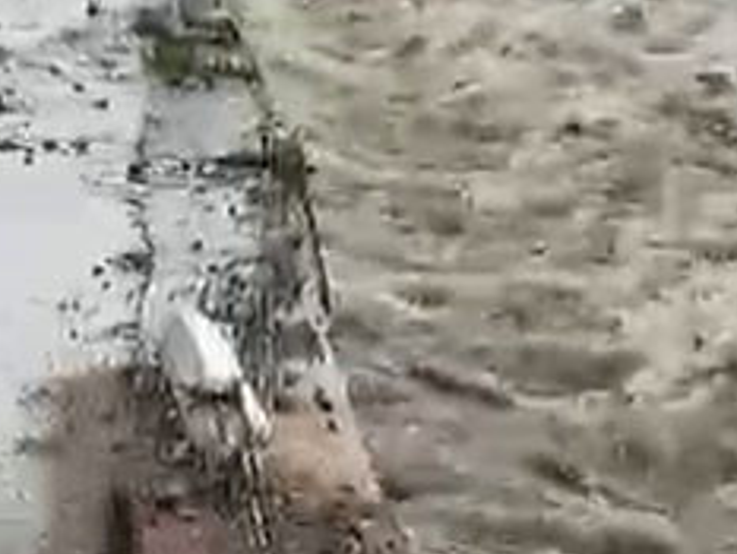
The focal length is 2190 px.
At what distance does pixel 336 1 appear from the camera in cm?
2370

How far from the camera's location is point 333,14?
871 inches

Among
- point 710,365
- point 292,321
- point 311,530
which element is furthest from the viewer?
point 710,365

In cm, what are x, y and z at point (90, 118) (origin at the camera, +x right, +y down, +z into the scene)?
(-154, -88, 1207)

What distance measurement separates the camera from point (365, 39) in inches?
771

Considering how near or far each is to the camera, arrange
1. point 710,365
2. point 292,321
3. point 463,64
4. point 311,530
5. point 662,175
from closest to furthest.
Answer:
point 311,530
point 292,321
point 710,365
point 662,175
point 463,64

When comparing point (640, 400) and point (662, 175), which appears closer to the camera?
point (640, 400)

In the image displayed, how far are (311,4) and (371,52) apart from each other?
4.97 meters

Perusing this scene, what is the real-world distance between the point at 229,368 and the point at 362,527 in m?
1.01

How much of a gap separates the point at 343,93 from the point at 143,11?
2743mm

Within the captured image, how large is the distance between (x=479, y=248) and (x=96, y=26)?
7.76 metres

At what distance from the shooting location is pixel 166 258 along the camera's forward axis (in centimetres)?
790

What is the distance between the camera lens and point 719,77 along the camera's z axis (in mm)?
17255

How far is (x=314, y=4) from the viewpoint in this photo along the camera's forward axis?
76.6ft

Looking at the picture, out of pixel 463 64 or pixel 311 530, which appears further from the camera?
pixel 463 64

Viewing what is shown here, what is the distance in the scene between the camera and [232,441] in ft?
17.2

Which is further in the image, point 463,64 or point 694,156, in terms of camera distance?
point 463,64

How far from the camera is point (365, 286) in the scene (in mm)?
9111

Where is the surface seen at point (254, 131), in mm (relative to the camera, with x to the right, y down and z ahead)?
(-576, -737, 11093)

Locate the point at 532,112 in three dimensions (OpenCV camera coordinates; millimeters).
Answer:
(1074, -1084, 14559)

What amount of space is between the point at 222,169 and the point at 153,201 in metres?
0.76

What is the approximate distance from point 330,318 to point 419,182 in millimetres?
3763

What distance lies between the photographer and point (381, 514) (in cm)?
488
